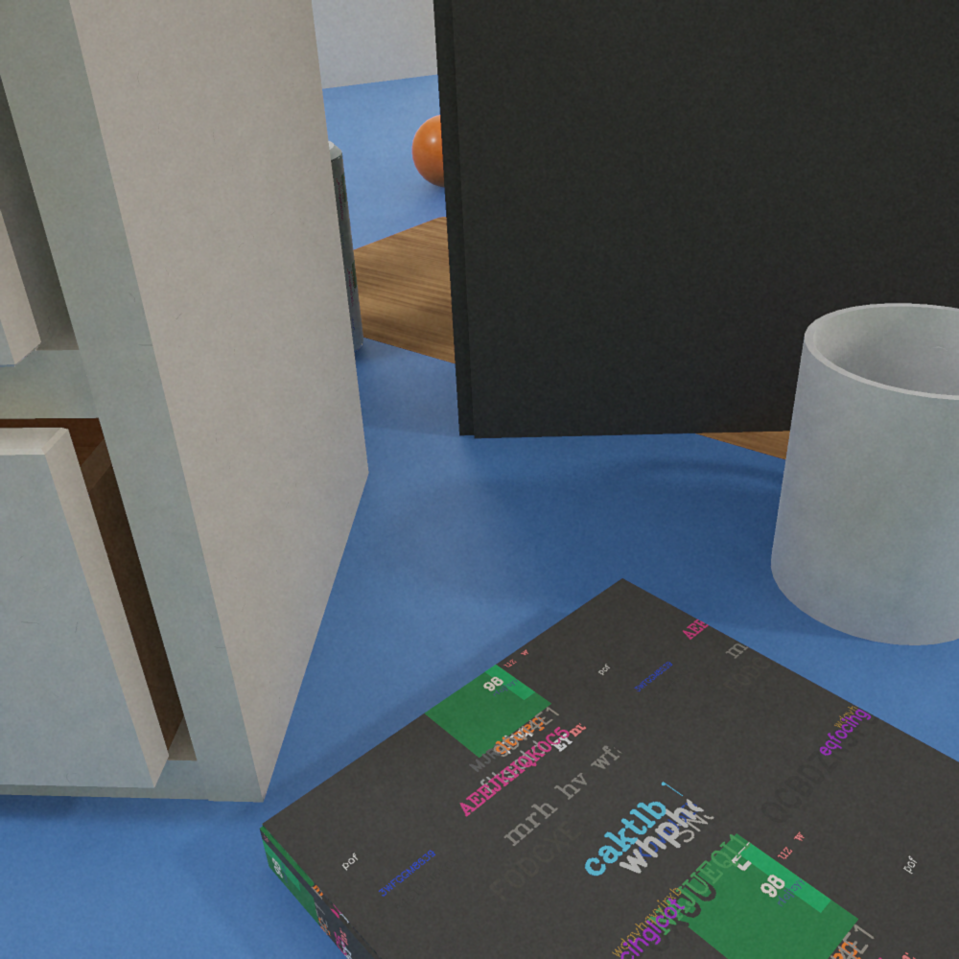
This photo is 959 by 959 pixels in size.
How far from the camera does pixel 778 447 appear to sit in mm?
455

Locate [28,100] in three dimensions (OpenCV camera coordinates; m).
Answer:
(-0.088, -0.074, 0.180)

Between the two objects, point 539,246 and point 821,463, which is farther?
point 539,246

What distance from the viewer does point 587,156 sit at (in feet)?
1.318

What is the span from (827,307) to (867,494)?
15.5cm

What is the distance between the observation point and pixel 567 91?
38.8cm

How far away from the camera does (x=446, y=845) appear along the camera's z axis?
24.8cm

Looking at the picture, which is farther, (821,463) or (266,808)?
(821,463)

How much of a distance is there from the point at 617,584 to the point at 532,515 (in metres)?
0.081

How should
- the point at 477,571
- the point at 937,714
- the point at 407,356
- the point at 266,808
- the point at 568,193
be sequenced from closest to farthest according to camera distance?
the point at 266,808 → the point at 937,714 → the point at 477,571 → the point at 568,193 → the point at 407,356

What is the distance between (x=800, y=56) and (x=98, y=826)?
15.10 inches

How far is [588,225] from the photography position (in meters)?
0.417

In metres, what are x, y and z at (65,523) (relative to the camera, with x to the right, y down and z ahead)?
(-0.098, 0.010, 0.219)

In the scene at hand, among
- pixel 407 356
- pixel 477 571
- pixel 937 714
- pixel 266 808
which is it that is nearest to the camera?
pixel 266 808

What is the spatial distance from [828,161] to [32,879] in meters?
0.398

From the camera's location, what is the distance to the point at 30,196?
0.207m

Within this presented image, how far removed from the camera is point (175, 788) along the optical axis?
285 millimetres

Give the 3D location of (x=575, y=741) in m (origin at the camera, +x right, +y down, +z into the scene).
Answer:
(0.029, 0.078, 0.277)

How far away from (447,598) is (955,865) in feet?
0.633

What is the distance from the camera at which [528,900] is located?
23.3cm

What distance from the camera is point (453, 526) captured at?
0.408 meters

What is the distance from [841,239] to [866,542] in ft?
0.546
